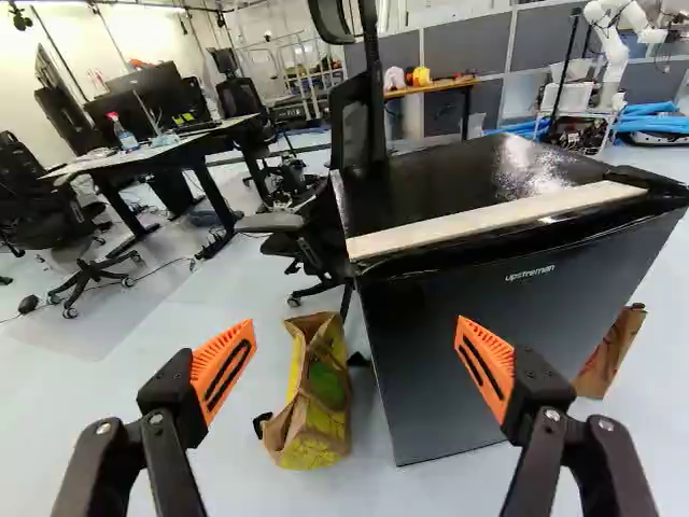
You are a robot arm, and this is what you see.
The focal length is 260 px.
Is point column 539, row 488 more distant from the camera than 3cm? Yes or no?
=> yes
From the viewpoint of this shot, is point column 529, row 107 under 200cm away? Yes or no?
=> no
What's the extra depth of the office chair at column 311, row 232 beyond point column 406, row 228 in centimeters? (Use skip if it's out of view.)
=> By about 47.8cm.
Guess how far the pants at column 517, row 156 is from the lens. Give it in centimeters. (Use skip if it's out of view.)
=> skip
